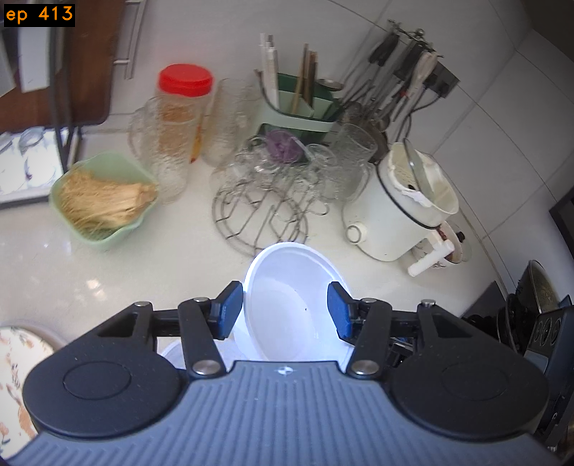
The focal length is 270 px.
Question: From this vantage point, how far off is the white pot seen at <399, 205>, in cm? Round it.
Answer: Approximately 42 centimetres.

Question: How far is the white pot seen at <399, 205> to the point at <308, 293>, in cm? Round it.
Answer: 28 centimetres

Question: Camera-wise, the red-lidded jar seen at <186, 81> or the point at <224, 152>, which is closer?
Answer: The red-lidded jar seen at <186, 81>.

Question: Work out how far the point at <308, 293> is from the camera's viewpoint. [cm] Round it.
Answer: The camera is 20 centimetres from the point at <308, 293>.

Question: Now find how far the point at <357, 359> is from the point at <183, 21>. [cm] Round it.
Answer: Looks like 47 centimetres.

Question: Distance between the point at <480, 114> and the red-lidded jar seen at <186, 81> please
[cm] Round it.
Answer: The distance is about 99 centimetres.

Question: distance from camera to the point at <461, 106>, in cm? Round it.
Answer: Close to 76 centimetres.

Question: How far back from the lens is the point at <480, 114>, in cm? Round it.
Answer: The depth is 76 centimetres.

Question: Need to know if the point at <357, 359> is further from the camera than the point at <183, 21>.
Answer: No

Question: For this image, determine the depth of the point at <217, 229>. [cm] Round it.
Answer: Estimated at 41 centimetres.

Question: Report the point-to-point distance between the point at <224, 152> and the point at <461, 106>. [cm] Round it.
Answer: They're about 86 centimetres apart.

